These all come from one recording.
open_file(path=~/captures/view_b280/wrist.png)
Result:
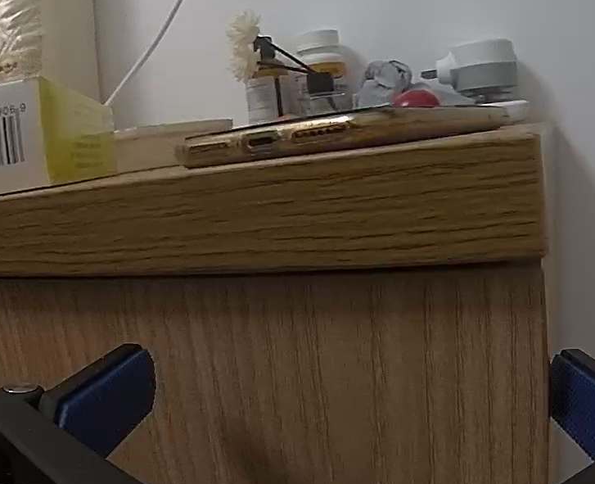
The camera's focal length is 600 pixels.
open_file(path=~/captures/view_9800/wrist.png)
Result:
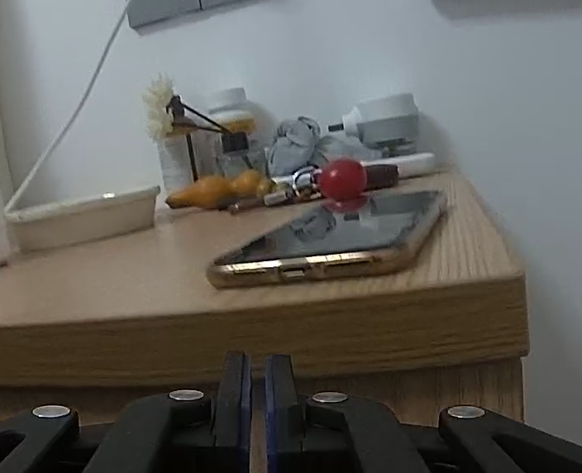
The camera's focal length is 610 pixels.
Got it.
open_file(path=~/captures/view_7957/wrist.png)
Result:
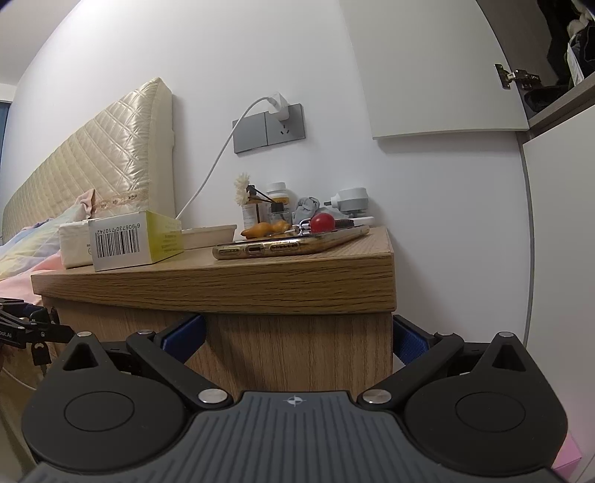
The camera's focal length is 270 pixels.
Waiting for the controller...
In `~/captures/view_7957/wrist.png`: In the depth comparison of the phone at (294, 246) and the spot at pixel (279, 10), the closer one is the phone at (294, 246).
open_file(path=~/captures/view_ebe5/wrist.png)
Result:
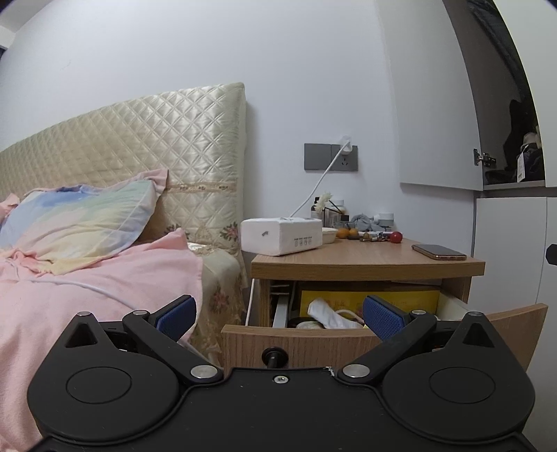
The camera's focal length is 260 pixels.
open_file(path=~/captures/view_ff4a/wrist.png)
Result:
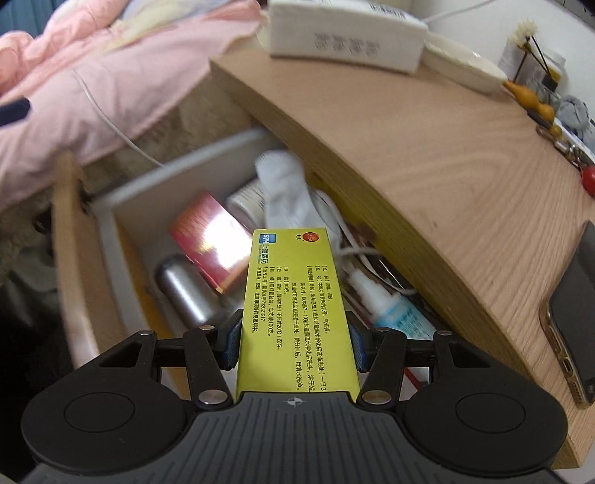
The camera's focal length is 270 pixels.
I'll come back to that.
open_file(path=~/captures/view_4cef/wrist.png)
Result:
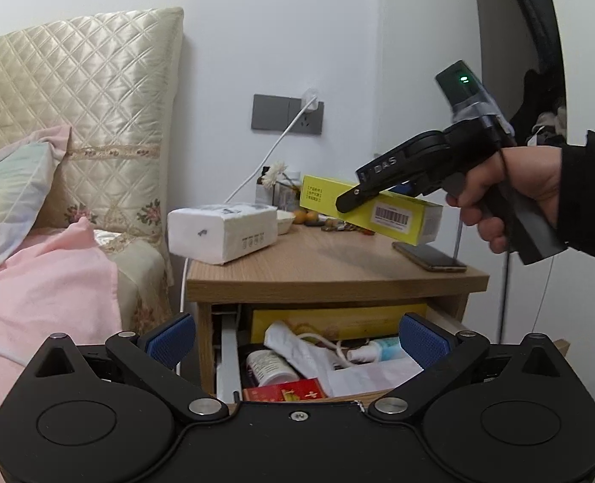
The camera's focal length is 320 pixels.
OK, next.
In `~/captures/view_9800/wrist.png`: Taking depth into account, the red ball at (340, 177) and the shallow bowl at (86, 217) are 185 millimeters apart.
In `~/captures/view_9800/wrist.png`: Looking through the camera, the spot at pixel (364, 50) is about 604 millimeters away.
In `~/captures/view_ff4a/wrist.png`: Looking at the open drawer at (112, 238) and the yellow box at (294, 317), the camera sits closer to the yellow box.
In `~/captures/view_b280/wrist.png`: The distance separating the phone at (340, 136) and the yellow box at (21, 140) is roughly 122 millimeters.
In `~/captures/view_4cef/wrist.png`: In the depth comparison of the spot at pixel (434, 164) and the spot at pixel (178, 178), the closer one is the spot at pixel (434, 164).
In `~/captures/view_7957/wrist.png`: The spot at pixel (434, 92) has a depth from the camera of 447 millimeters.
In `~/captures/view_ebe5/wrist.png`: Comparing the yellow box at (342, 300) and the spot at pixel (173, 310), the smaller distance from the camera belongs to the spot at pixel (173, 310).
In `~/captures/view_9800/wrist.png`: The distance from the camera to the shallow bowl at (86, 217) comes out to 436 millimeters.
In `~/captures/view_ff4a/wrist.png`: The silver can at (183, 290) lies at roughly 204 millimeters from the camera.
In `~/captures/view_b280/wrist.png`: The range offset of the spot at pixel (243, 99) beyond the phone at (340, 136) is 499 millimeters.
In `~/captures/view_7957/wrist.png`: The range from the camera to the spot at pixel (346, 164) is 551 millimeters.
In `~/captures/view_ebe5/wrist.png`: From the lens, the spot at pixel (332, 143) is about 793 millimeters away.
